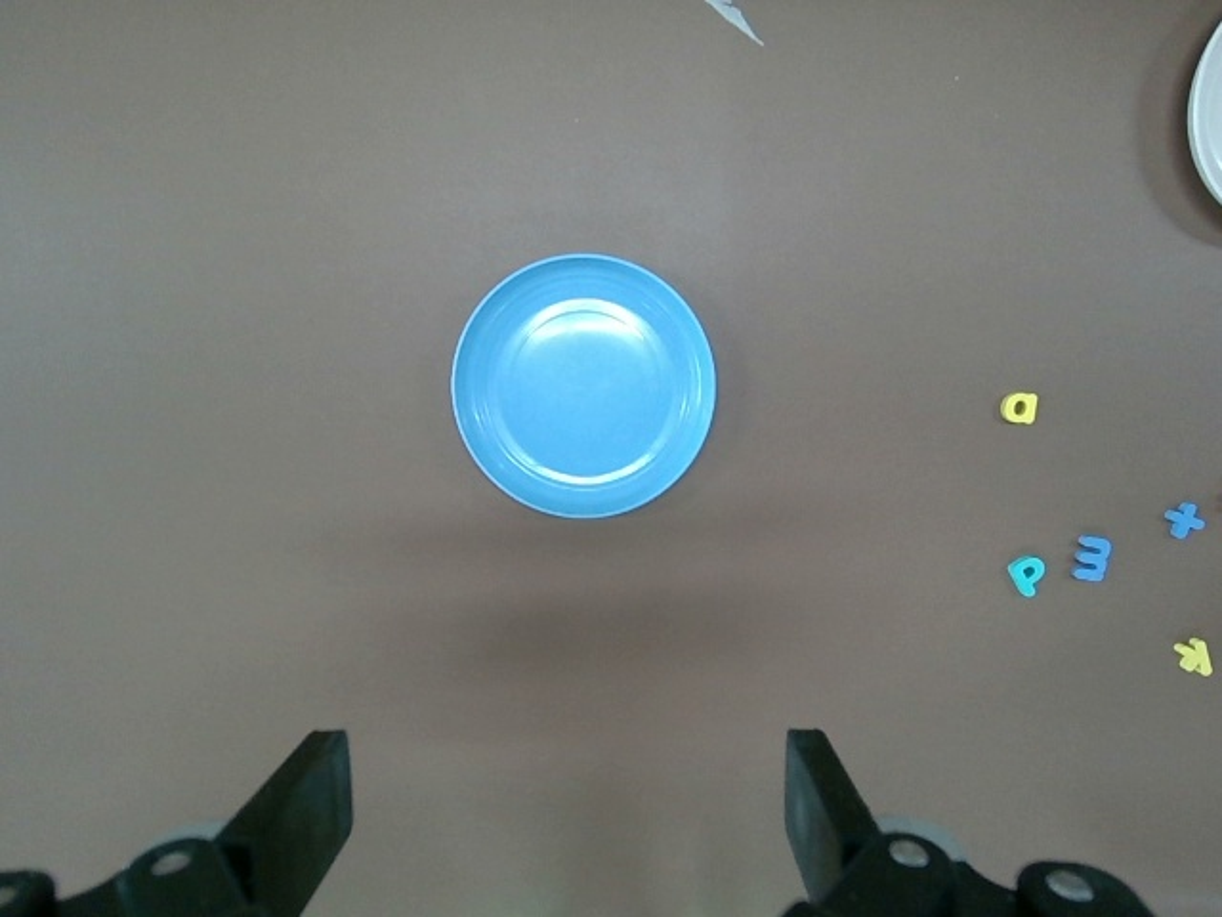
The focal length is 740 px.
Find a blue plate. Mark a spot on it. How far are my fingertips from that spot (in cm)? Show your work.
Where the fingertips would meet: at (570, 746), depth: about 16.4 cm
Blue plate: at (583, 386), depth: about 57.0 cm
Forward = object depth - fingertip depth = 57.0 - 16.4 = 40.6 cm
Right of the fingertips: about -1.5 cm
Down from the fingertips: about -12.4 cm
Straight-line distance = sqrt(forward^2 + right^2 + down^2) = sqrt(40.6^2 + (-1.5)^2 + (-12.4)^2) = 42.5 cm
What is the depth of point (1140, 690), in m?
0.630
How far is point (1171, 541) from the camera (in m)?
0.609
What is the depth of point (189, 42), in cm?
53.0
